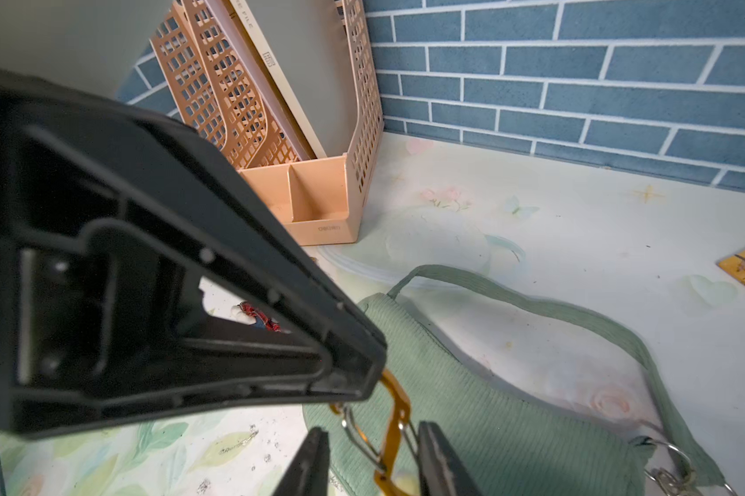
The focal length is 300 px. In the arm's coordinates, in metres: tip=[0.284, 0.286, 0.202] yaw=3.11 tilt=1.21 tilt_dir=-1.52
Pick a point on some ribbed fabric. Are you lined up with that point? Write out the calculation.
Ribbed fabric: pixel (551, 467)
Where the gripper would land if it went straight down: (367, 436)
Offset right in the image ~ 0.103 m
Offset up in the image ~ 0.021 m (measured parallel to the ground, though from here the point appears below the landing spot)
Image right, in the arm's axes = (cos(yaw), sin(yaw)) = (cos(3.11), sin(3.11)) = (-1.000, 0.032)
Image up, in the arm's axes = (-sin(yaw), cos(yaw)) = (-0.032, -1.000)
Move = offset right * image right + offset up * image up = 0.103 * (-1.000, 0.032) + 0.021 * (-0.032, -1.000) = (-0.104, -0.018) m
New position = tip + move = (0.284, 0.286) + (-0.104, -0.018) = (0.180, 0.268) m
Distance to move = sqrt((-0.104)**2 + (-0.018)**2) = 0.106 m
Lined up (within 0.02 m)? 0.106 >= 0.02, so no
